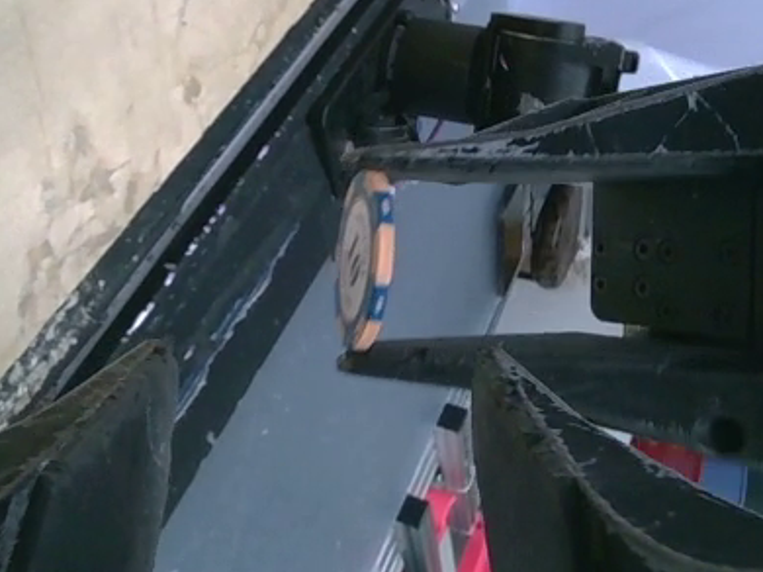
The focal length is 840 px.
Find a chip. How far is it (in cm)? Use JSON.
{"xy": [368, 265], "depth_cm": 17.3}
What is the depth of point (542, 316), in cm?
104.3
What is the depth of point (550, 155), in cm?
17.5
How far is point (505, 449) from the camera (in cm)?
11.3
